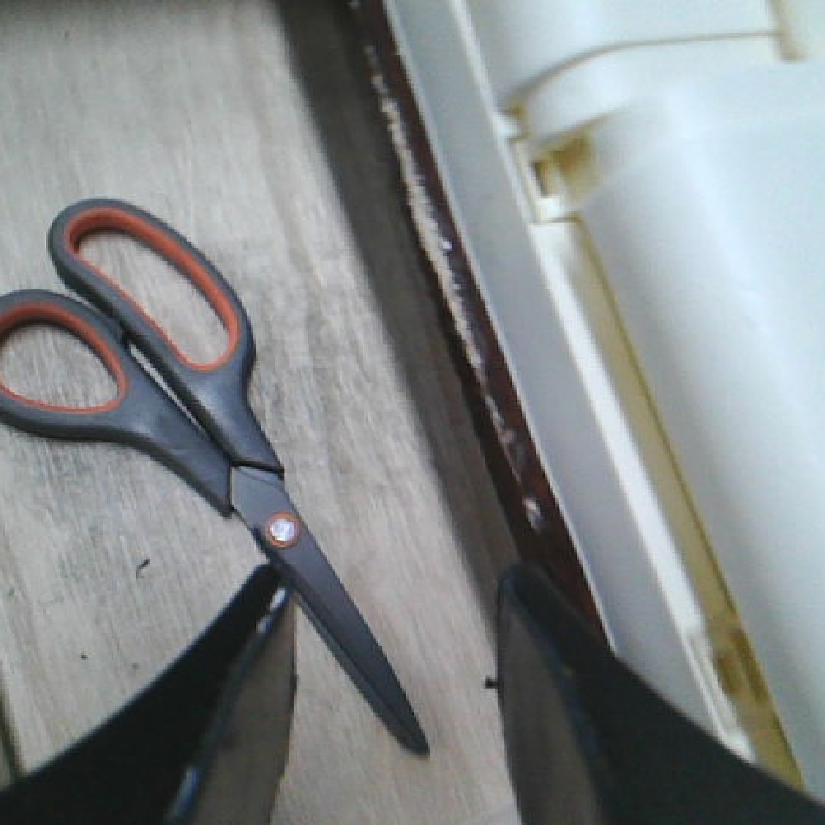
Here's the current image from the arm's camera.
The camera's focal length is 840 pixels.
In the image, the white plastic moulding at pixel 753,342 is, relative to the scissors at pixel 177,404, on the right.
Relative to the white plastic moulding at pixel 753,342, the scissors at pixel 177,404 in camera depth is farther.
